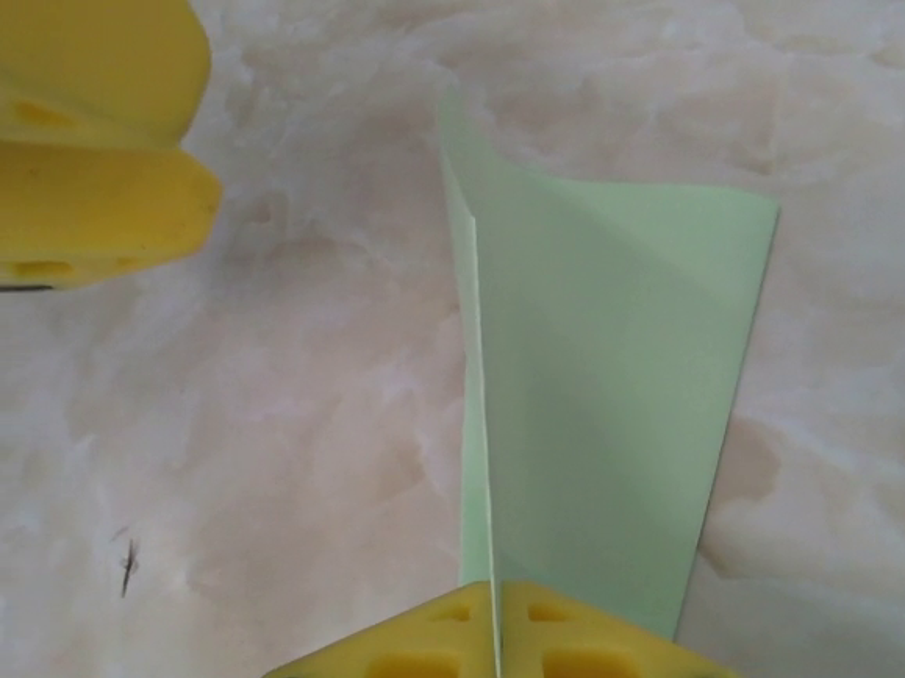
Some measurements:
On the wrist cam picture, the green paper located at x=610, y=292 is away from where the fingers aim, vertically, by 3.0 cm up.
Laterally, the green paper lies away from the gripper tips by 2.4 cm to the right.
Along the gripper's pointing direction, the green paper lies ahead of the fingertips by 6.5 cm.
